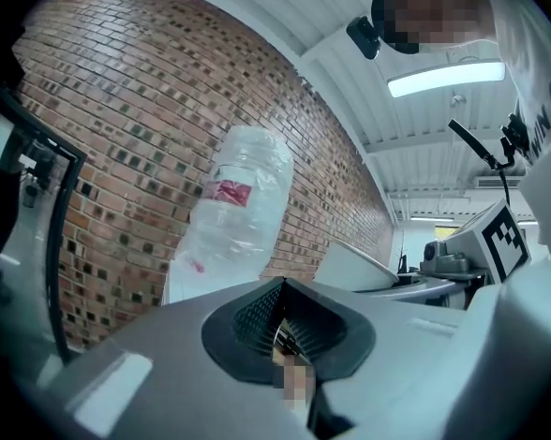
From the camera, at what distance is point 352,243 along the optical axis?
5.224 feet

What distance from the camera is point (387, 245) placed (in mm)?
3322

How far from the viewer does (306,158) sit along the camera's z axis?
97.6 centimetres

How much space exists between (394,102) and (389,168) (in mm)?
1484

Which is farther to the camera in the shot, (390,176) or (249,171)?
(390,176)

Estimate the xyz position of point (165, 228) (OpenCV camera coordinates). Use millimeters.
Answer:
(-447, 40, 498)

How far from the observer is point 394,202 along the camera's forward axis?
9.960ft

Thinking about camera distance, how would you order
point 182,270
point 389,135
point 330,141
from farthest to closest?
point 389,135, point 330,141, point 182,270

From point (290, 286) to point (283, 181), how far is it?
0.318 m

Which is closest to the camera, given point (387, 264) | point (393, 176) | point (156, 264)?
point (156, 264)

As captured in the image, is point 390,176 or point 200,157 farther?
point 390,176

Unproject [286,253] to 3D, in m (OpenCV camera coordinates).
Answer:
(0.070, 0.219, 0.913)

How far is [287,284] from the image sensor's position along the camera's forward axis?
0.099 meters

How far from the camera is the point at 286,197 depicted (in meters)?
0.415

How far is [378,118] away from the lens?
1383mm

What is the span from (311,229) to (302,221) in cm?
13.1

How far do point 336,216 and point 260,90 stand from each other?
3.967 feet

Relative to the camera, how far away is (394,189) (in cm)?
263.2

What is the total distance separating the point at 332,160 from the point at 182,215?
125.0 centimetres

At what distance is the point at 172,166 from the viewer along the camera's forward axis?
0.492 meters

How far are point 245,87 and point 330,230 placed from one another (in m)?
1.264

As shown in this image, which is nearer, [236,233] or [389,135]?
[236,233]

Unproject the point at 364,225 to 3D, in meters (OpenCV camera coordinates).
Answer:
(1.307, 0.087, 1.849)
